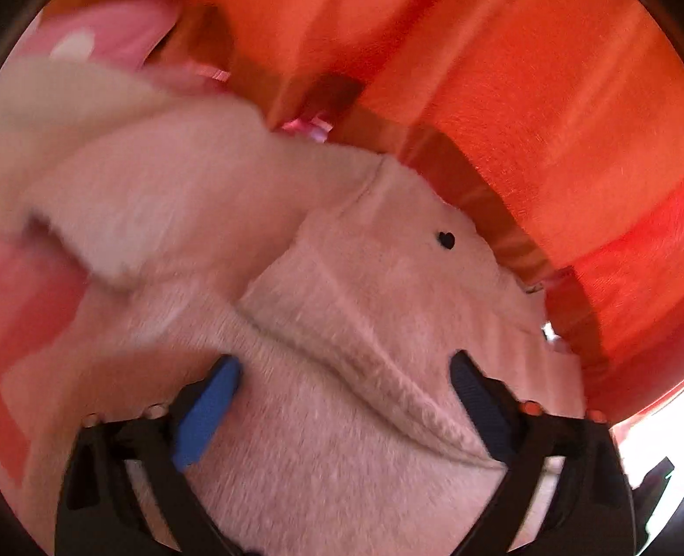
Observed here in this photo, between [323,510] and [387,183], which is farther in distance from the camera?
[387,183]

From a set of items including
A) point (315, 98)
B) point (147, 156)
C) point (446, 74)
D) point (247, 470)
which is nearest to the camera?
point (247, 470)

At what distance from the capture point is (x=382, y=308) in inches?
6.28

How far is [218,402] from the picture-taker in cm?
8.2

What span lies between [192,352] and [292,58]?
0.202m

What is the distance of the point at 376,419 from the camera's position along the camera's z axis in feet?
0.386

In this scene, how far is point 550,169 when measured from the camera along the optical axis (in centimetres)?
16.2

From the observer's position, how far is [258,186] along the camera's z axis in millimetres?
165

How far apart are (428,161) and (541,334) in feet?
0.802

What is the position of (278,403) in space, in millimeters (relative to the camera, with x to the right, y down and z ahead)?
(-26, 52, 101)

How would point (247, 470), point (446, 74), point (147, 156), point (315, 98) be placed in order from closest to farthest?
point (247, 470) → point (147, 156) → point (446, 74) → point (315, 98)

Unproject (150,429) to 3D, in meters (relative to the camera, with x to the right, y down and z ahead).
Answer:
(-0.055, 0.043, 0.053)

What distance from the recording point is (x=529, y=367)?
0.211m

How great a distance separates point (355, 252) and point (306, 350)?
7.9cm

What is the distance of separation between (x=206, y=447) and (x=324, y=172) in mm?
204

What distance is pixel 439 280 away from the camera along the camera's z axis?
0.667 feet

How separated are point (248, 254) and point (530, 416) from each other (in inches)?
5.57

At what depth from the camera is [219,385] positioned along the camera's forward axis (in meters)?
0.084

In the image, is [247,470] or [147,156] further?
[147,156]

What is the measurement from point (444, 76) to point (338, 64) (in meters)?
0.087

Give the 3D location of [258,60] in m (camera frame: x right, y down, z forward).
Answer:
(-0.065, -0.169, 0.151)

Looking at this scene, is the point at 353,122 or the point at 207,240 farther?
the point at 353,122

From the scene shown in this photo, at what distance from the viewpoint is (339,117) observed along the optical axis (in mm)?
216
